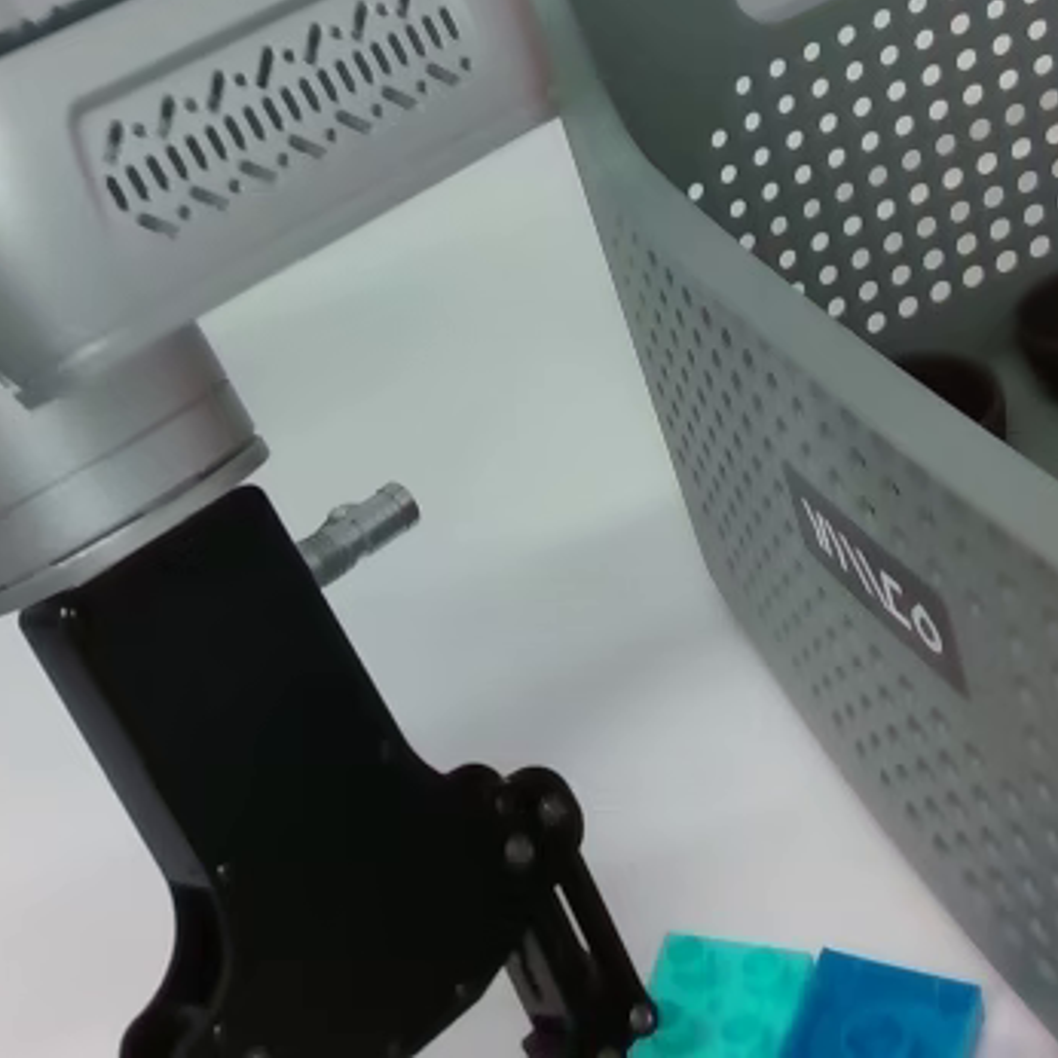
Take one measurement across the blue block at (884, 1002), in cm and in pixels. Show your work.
True span ≈ 3.3 cm
Edge pixels: (802, 1002), (983, 1002)
Span in pixels = 983 - 802 = 181 px
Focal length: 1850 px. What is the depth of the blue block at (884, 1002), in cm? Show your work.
Distance from the camera = focal length · true span / span in pixels = 1850 · 3.3 / 181 = 33.7 cm
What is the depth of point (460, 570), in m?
0.52
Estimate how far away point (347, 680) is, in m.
0.31
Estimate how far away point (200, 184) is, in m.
0.27
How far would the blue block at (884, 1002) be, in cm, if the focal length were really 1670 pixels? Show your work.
Distance from the camera = focal length · true span / span in pixels = 1670 · 3.3 / 181 = 30.4 cm
